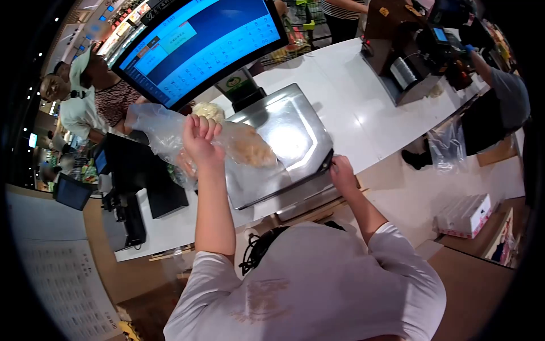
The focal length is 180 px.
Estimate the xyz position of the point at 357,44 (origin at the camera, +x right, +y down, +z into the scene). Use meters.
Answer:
(0.449, -0.631, 0.662)

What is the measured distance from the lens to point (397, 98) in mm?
561

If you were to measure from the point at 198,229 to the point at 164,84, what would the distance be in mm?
361

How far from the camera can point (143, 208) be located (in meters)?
0.81

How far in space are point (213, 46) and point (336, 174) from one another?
47.8 cm

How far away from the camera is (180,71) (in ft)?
1.10

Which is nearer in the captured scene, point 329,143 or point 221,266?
point 221,266

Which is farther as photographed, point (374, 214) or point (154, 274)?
point (154, 274)

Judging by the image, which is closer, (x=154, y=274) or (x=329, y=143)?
(x=329, y=143)

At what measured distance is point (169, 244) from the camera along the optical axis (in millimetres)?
782

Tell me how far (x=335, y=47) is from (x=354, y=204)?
74.6 centimetres

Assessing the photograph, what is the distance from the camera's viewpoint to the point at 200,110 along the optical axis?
0.66 meters

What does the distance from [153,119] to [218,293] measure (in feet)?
1.09

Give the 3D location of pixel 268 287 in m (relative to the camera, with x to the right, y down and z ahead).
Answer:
(-0.004, 0.195, 0.233)

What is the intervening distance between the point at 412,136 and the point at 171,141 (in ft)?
2.73

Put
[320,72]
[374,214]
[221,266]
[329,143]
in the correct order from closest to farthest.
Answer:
[221,266], [374,214], [329,143], [320,72]

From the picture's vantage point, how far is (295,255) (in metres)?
0.34

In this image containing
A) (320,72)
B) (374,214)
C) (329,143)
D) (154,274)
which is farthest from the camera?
(154,274)

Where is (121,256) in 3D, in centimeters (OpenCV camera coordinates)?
(-114.3, 68.6, 81.9)

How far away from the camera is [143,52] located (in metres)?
0.24

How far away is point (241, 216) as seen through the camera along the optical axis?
2.197 feet

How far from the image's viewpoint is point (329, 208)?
68.5 centimetres

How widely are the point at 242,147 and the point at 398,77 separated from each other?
0.67 m
